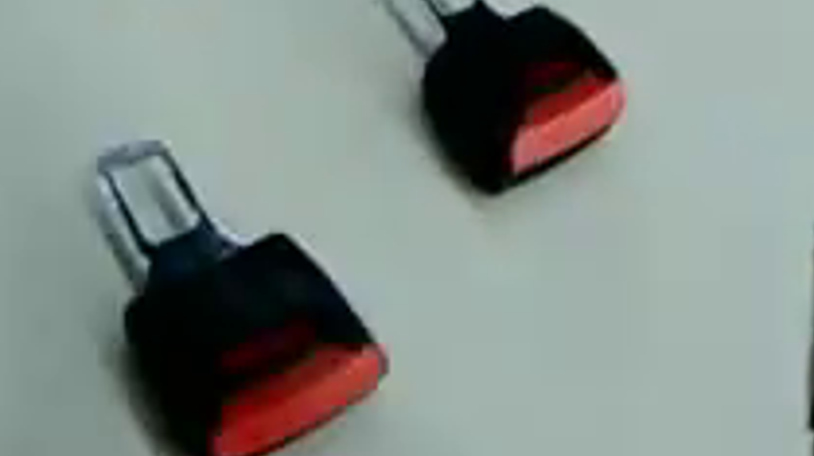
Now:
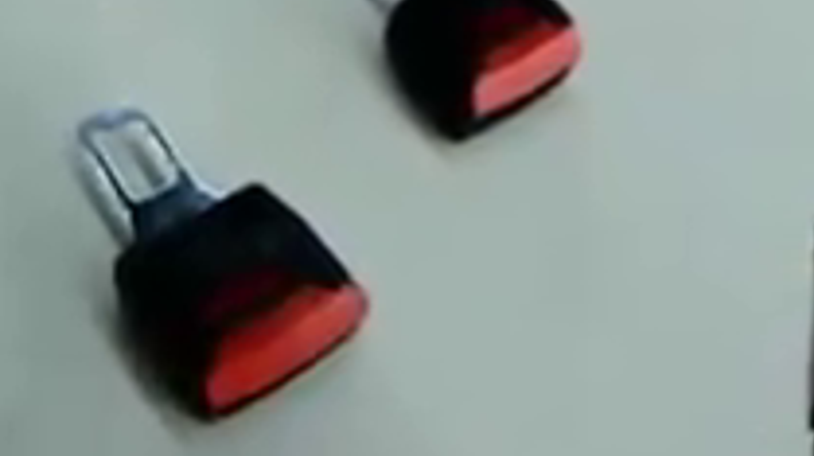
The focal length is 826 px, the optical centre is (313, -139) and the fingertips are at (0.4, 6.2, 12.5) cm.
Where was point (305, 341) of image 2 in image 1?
[320, 400]
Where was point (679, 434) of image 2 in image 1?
out of view
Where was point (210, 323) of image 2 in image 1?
[223, 375]
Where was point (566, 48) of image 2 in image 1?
[610, 104]
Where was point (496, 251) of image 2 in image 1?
[526, 311]
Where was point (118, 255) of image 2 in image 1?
[131, 298]
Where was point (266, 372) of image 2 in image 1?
[277, 429]
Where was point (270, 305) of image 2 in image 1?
[286, 362]
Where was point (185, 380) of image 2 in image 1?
[192, 432]
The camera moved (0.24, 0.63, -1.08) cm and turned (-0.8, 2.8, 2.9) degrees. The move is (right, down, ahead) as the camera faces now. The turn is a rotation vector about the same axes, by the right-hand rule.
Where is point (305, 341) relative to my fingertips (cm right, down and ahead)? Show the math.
Same point in image 1: (320, 400)
Lens distortion: too large to triangulate
Depth: about 16.9 cm
Right of the camera: about -0.2 cm
Down from the camera: about 11.2 cm
From the fingertips = (right, down, depth) - fingertips = (-0.2, 11.2, 16.9) - (0.4, 6.2, 12.5) = (-0.6, 5.0, 4.4) cm
Between the fingers? no
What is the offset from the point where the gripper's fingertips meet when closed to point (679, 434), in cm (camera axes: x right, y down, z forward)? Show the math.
Same point in image 1: out of view, so can't triangulate
Depth: about 16.8 cm
Right of the camera: about 10.0 cm
Down from the camera: about 15.6 cm
From the fingertips = (right, down, depth) - fingertips = (10.0, 15.6, 16.8) - (0.4, 6.2, 12.5) = (9.6, 9.4, 4.3) cm
Between the fingers? no
